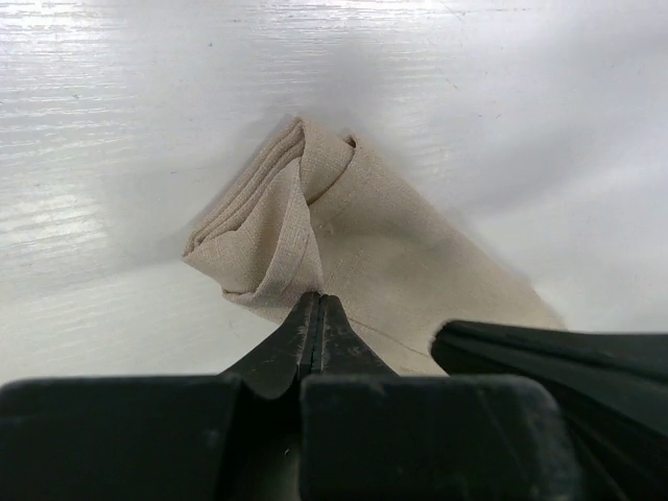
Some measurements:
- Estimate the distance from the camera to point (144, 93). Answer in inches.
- Looking through the camera, point (144, 93) is about 5.3 inches away.
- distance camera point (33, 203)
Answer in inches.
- Point (33, 203) sits 5.4 inches from the camera.
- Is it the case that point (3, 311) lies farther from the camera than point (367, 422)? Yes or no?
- yes
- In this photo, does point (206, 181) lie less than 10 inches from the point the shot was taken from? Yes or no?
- yes
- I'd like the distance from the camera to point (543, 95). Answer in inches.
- From the lens, point (543, 95) is about 7.6 inches away.
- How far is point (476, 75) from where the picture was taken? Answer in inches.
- Judging by eye, point (476, 75) is 6.9 inches from the camera.
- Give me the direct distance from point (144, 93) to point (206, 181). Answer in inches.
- Straight-line distance, point (144, 93) to point (206, 181): 1.4 inches.
